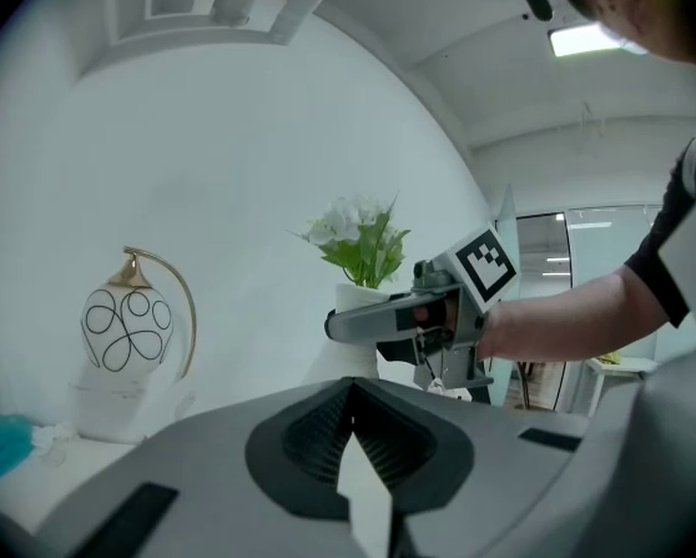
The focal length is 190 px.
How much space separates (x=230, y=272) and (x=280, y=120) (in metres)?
0.245

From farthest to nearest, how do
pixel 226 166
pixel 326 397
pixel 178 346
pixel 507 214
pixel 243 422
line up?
pixel 507 214 > pixel 226 166 > pixel 178 346 > pixel 326 397 > pixel 243 422

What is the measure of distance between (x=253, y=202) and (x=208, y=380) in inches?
9.21

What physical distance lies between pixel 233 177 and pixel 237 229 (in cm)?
7.0

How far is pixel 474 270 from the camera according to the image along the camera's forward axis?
0.141 meters

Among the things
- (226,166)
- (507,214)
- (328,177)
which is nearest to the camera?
(226,166)

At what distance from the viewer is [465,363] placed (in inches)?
6.38

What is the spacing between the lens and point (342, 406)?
0.090m

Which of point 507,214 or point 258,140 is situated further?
point 507,214

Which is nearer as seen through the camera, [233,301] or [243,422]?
[243,422]

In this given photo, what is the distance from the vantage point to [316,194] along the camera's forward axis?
0.915 ft

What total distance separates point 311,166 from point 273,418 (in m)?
0.317

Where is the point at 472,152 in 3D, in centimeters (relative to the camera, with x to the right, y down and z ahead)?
(130.3, -134.0, 156.6)

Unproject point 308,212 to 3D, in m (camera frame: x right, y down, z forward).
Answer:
(-0.059, -0.100, 0.272)

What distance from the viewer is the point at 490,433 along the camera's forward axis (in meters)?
0.042

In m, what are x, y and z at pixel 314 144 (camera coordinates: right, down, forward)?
(-0.055, -0.227, 0.276)

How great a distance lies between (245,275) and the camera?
0.219 m

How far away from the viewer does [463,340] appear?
0.147 metres

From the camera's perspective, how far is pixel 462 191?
1125mm

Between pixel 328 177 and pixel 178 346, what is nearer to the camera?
pixel 178 346

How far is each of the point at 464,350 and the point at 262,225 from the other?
0.276 metres

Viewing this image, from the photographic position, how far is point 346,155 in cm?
32.1

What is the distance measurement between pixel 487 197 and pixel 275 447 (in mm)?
2407
